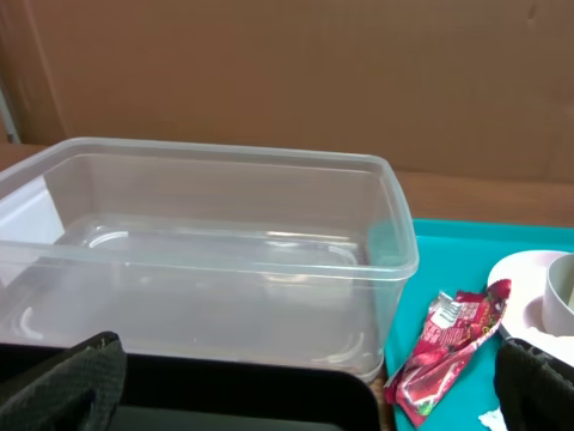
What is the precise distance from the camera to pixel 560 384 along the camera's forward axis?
0.07 metres

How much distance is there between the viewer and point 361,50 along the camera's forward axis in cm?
52.5

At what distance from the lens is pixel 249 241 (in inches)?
16.46

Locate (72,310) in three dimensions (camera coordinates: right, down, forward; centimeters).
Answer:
(-16.0, 7.1, 29.8)

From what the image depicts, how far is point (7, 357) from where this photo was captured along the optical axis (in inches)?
9.58

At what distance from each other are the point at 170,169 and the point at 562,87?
528 mm

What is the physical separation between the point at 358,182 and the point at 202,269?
0.19m

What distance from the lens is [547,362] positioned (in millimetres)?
75

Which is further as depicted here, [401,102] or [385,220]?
[401,102]

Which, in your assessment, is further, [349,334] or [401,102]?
[401,102]

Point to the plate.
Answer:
(517, 281)

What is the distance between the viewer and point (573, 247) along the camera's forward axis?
1.357 feet

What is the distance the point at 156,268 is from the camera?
24.4cm

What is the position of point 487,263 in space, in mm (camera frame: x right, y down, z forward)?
(208, 50, 389)

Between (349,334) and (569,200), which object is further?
(569,200)

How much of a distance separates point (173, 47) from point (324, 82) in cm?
21.9

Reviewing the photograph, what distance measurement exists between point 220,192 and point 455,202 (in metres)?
0.31

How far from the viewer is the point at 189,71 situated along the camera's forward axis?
0.57 meters
